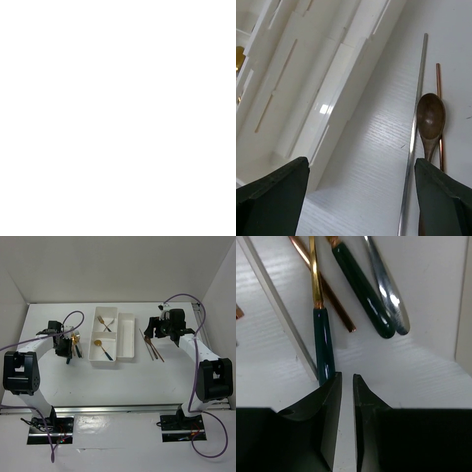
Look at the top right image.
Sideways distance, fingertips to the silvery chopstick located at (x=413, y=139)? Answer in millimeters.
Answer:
54 millimeters to the right
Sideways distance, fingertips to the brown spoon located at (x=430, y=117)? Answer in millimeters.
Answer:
68 millimeters to the right
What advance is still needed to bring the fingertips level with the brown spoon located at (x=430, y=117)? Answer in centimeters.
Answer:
9.7 centimeters
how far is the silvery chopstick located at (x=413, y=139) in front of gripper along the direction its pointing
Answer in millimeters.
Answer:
92 millimeters
